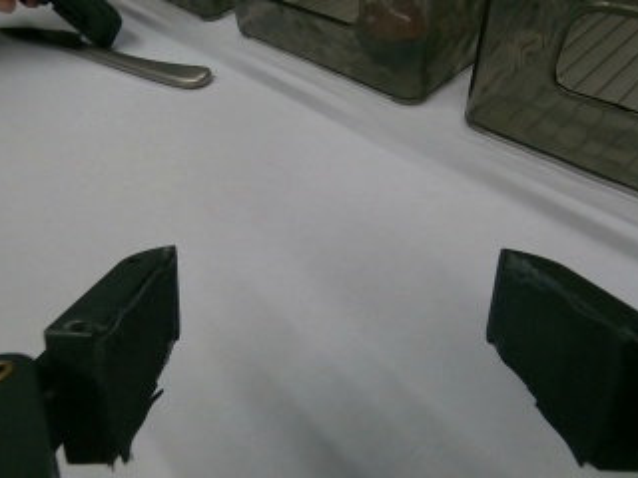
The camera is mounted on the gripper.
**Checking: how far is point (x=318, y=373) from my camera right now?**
Roughly 132 mm from the viewpoint.

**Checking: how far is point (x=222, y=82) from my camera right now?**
Roughly 252 mm from the viewpoint.

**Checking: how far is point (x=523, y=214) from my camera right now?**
Roughly 165 mm from the viewpoint.

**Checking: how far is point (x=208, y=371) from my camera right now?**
Roughly 136 mm from the viewpoint.

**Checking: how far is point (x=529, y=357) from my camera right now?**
Roughly 86 mm from the viewpoint.

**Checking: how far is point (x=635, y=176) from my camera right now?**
Roughly 171 mm from the viewpoint.

